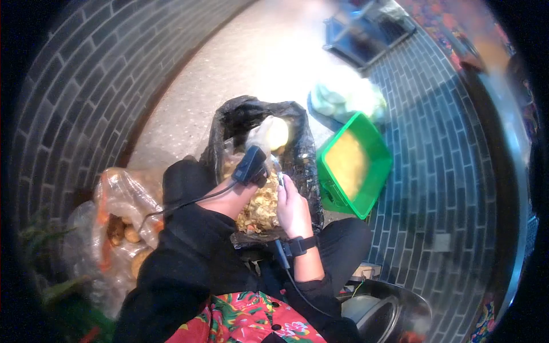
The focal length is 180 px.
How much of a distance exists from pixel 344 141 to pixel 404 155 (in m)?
0.412

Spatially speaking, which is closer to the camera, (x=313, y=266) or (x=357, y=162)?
(x=313, y=266)

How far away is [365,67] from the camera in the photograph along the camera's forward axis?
1.286 m

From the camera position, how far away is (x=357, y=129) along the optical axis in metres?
0.953

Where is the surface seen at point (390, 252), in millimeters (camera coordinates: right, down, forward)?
(613, 421, 730)

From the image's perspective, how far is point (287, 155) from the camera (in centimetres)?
82.0

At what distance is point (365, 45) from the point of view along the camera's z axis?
124.8 centimetres

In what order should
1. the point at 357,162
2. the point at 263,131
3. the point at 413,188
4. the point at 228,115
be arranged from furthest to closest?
the point at 357,162
the point at 413,188
the point at 228,115
the point at 263,131

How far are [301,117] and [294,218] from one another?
0.463 m

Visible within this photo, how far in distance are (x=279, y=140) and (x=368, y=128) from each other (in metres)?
0.765

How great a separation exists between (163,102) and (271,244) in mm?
909

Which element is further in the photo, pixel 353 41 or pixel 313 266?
pixel 353 41

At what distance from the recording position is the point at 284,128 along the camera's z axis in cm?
40.2

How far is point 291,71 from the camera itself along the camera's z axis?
1074 millimetres

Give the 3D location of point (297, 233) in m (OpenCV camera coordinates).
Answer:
(0.039, 0.108, 0.307)

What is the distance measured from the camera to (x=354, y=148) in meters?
0.993

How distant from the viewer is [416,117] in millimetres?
805

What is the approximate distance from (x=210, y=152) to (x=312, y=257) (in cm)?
43.3

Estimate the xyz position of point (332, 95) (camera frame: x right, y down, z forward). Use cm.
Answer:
(32.9, -46.2, 92.1)

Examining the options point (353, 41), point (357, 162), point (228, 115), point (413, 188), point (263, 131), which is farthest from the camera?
point (353, 41)

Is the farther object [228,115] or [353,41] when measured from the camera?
[353,41]

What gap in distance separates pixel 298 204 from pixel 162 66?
868 millimetres

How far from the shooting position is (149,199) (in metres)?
0.396
